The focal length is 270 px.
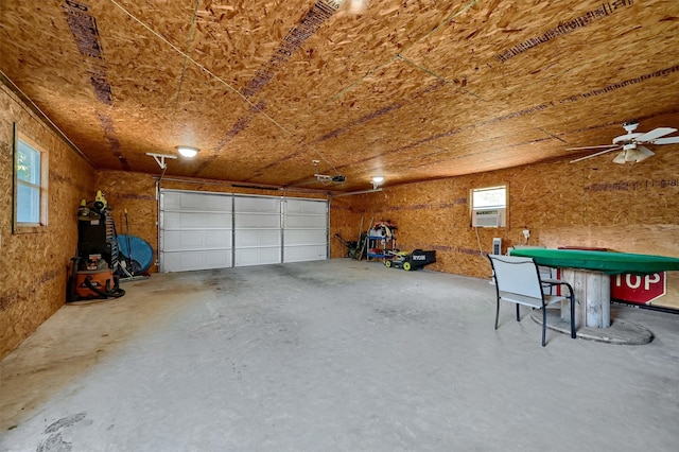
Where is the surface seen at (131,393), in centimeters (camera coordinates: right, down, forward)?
(-153, 123, 195)

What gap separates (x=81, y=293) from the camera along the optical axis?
173 inches

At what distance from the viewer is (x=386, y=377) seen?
7.21ft

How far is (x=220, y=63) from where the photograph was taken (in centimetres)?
216

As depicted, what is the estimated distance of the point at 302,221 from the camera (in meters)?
9.65

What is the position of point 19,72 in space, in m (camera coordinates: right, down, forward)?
(-2.78, -1.33, 2.31)

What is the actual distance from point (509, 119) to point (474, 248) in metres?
4.13

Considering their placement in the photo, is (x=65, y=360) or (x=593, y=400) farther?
(x=65, y=360)

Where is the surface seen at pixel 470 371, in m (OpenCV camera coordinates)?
(1.12, 1.25, 2.27)

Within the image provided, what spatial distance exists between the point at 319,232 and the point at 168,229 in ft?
15.9

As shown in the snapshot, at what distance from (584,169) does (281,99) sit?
563cm

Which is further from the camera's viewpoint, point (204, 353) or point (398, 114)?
point (398, 114)

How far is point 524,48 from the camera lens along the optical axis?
1.98 metres

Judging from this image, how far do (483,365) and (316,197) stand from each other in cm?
820

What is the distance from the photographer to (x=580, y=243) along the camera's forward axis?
198 inches

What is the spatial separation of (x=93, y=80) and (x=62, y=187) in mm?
2863

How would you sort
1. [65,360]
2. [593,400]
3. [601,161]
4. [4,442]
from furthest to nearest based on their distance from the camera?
[601,161] → [65,360] → [593,400] → [4,442]

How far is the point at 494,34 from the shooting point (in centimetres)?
184

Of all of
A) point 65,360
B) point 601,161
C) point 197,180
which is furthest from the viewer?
point 197,180

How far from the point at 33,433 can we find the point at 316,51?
10.1 feet

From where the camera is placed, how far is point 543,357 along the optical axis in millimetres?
2531

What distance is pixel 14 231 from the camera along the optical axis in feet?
8.86

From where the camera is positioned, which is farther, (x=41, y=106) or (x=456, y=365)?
(x=41, y=106)
